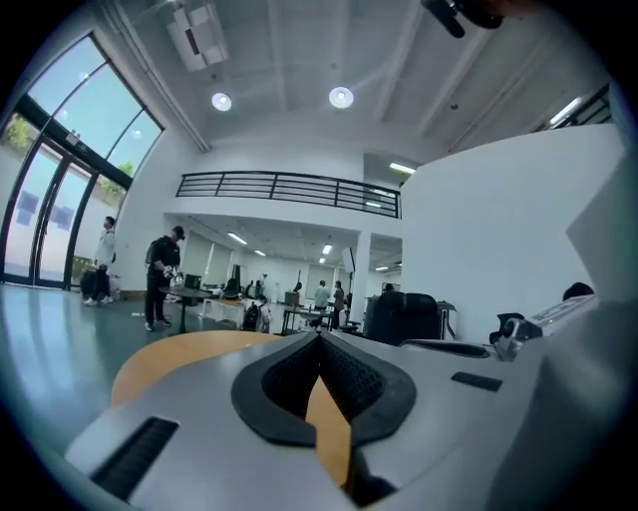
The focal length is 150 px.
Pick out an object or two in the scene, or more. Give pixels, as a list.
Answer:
- table [189, 292]

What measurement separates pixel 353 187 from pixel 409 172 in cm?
195.4

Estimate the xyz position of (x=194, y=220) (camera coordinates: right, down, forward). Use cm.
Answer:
(-376.4, -113.4, 373.9)

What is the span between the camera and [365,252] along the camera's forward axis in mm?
2935

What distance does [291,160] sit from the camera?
131.98 inches

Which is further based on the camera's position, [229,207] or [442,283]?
[229,207]

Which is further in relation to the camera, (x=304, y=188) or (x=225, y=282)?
(x=225, y=282)

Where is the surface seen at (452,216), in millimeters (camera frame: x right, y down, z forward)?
(1884, -589, 1696)

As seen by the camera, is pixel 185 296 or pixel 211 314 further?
pixel 211 314

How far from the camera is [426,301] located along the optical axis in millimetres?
1140

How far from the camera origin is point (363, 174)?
3.38 metres

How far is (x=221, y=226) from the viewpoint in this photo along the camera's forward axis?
402.0 centimetres

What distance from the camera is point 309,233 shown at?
3.82m

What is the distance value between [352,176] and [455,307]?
3340 mm

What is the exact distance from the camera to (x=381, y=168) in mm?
3730

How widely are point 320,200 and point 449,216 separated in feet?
8.14

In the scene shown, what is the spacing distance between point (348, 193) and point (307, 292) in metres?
4.52

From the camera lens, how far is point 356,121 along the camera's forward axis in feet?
10.64
